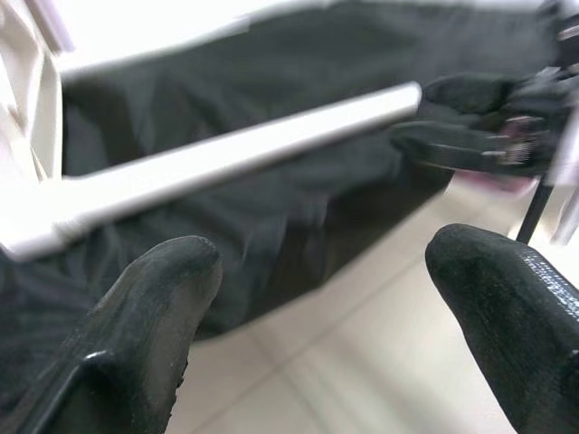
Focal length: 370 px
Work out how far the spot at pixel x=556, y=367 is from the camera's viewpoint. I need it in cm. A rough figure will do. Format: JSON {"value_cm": 6}
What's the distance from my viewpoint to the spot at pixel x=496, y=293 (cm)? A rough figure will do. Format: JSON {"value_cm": 7}
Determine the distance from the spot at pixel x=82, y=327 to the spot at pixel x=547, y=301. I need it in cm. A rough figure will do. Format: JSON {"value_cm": 8}
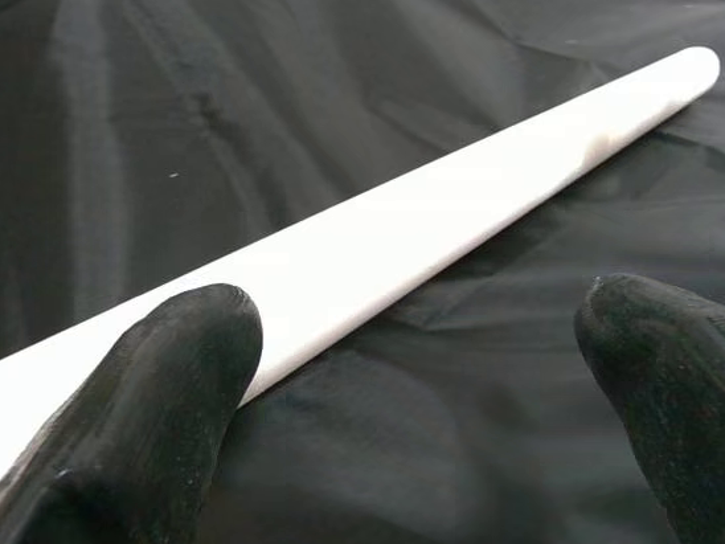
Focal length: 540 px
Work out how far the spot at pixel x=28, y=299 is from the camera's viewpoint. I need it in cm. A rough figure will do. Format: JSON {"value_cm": 15}
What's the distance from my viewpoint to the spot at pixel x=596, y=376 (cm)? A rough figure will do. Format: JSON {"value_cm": 9}
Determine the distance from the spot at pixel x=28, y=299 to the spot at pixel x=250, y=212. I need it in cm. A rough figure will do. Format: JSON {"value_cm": 7}
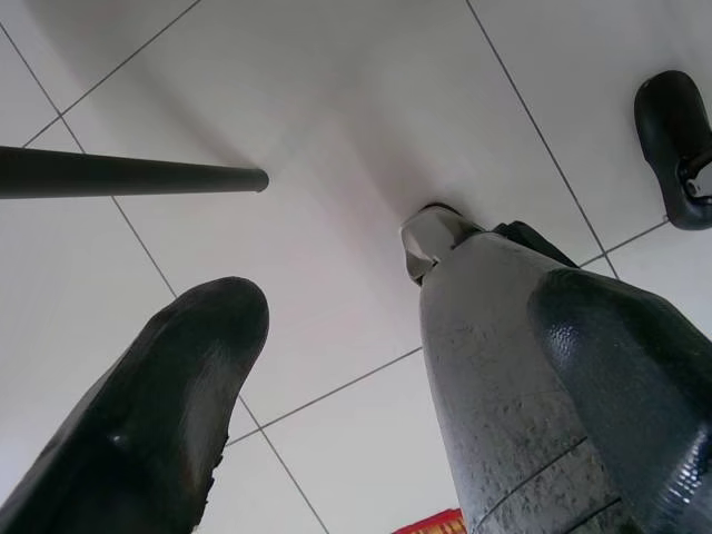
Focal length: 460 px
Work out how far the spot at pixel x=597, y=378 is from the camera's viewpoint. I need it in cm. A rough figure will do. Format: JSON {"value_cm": 8}
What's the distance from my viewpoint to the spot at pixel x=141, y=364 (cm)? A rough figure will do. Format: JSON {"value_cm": 7}
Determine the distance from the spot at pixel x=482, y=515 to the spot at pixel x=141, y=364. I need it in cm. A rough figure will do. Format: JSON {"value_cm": 8}
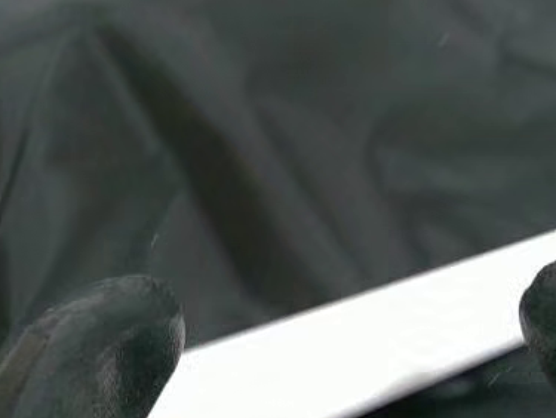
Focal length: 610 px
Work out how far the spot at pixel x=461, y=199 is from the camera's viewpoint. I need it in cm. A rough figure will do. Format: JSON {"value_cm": 21}
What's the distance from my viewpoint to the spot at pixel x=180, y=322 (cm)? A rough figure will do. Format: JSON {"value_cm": 10}
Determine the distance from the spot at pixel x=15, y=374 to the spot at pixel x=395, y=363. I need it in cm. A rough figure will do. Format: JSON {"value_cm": 11}
